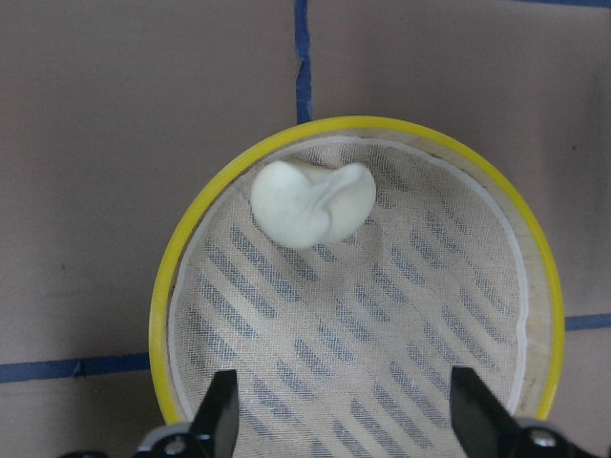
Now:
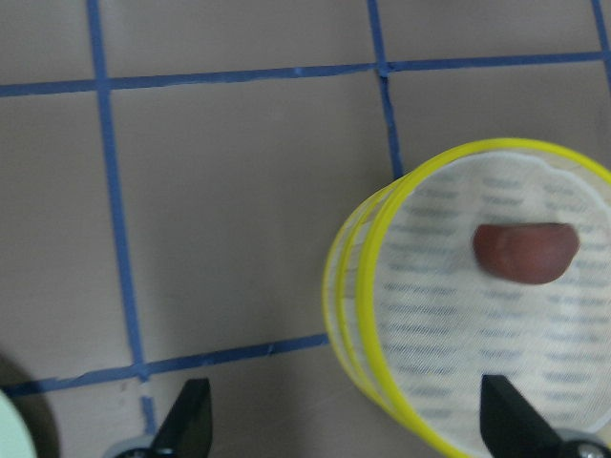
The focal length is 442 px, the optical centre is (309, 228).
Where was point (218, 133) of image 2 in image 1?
out of view
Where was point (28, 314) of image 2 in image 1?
out of view
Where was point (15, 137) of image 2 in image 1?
out of view
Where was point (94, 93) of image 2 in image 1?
out of view
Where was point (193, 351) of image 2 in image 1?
out of view
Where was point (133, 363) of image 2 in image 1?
out of view
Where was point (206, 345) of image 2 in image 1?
out of view
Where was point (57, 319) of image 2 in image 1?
out of view
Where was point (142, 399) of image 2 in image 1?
out of view
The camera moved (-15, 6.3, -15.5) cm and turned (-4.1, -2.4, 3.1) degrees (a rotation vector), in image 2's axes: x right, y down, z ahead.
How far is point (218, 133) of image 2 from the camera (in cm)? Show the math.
In image 1: out of view, so can't triangulate
Estimated depth ≈ 41.1 cm
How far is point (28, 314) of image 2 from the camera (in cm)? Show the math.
In image 1: out of view, so can't triangulate
Estimated depth ≈ 38.5 cm
